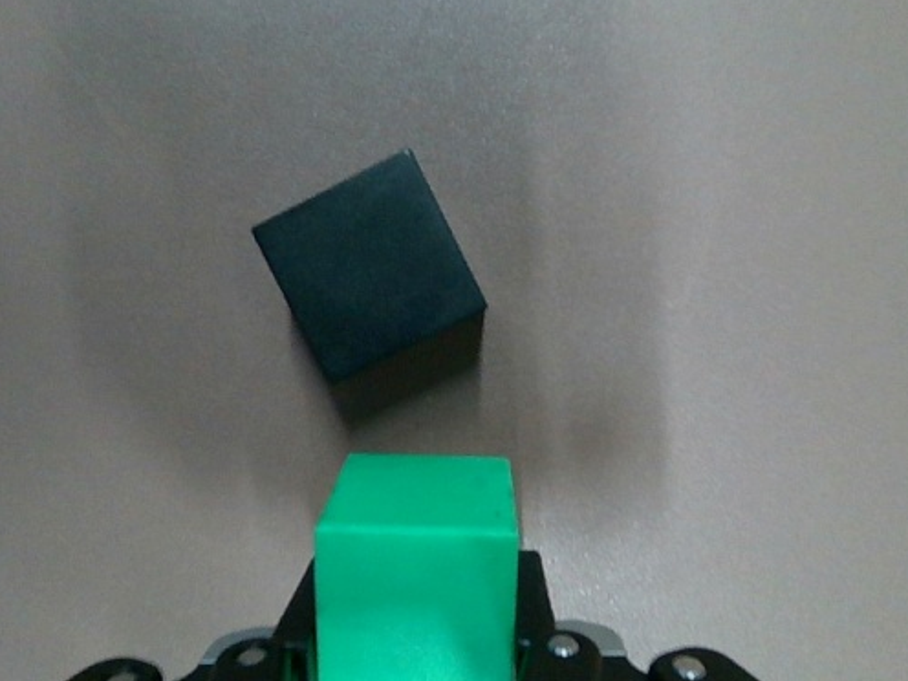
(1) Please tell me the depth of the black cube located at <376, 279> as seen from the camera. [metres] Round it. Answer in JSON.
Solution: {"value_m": 0.14}
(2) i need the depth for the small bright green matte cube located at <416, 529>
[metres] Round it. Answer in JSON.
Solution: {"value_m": 0.12}
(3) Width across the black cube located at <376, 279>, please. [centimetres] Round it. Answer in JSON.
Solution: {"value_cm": 3}
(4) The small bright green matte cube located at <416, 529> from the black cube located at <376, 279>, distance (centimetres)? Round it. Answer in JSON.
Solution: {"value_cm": 5}
